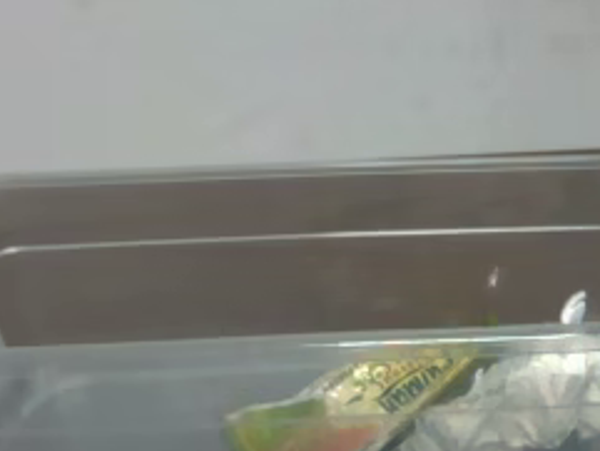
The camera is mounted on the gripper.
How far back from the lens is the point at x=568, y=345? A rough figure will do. Around 9 inches.
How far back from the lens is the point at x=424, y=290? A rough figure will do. Around 15 inches.
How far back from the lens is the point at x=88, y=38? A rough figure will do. Around 24 inches.
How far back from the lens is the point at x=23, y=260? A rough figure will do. Around 15 inches.
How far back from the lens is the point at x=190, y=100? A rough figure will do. Around 24 inches.
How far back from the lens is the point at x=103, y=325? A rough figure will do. Around 16 inches.
